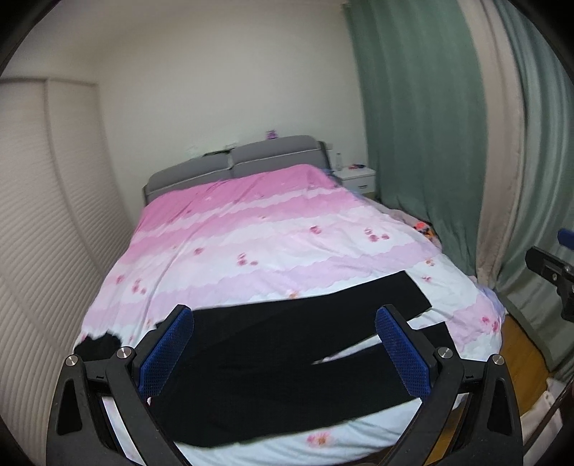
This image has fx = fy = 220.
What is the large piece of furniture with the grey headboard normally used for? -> It is normally used for sleeping or resting on.
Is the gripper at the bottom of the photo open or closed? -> The gripper is open, with its two fingers spread well apart.
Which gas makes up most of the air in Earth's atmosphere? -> Nitrogen
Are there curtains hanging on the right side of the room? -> Yes, there are.
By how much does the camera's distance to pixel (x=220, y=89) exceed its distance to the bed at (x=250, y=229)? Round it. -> about 0.6 m
